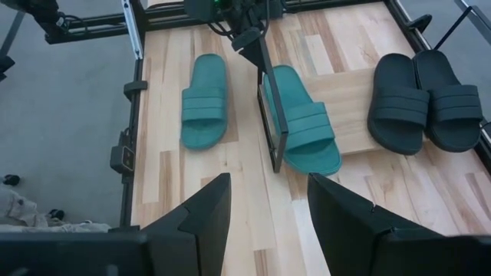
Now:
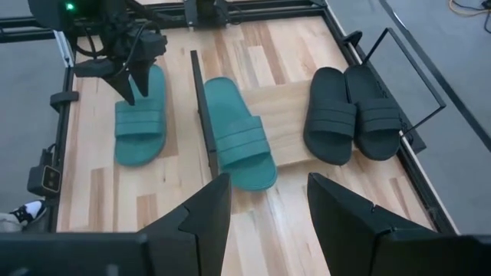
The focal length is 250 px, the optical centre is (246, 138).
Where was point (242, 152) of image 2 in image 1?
[306, 138]
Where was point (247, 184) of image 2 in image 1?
[310, 170]
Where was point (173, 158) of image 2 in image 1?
[234, 143]
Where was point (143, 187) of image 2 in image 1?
[207, 170]
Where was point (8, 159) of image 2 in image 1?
[78, 146]
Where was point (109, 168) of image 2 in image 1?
[175, 151]
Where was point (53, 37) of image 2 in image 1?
[126, 33]
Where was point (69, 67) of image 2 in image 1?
[139, 59]
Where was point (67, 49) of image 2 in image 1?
[138, 43]
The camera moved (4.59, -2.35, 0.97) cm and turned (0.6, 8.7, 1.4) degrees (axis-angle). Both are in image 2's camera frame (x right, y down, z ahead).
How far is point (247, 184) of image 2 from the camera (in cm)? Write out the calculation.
Match in image 1: (310, 170)
Lens distortion: small
Without the rotation = (310, 170) rotated by (-0.6, -8.7, -1.4) degrees = (272, 171)
Parallax in x = 272 - 247 = 25 px
Pixels from centre = 272 - 246 = 26 px
Depth = (focal length * move right - pixels from centre * move ahead) / parallax = (250 * 4.59 - 26 * 0.97) / 25 = (1147.5 - 25.22) / 25 = 1122.28 / 25 = 44.9 cm
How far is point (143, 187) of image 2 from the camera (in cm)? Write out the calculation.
Match in image 1: (207, 170)
Lens distortion: small
Without the rotation = (207, 170) rotated by (-0.6, -8.7, -1.4) degrees = (168, 175)
Parallax in x = 168 - 143 = 25 px
Pixels from centre = 168 - 246 = -78 px
Depth = (focal length * move right - pixels from centre * move ahead) / parallax = (250 * 4.59 - (-78) * 0.97) / 25 = (1147.5 - (-75.66)) / 25 = 1223.16 / 25 = 48.9 cm
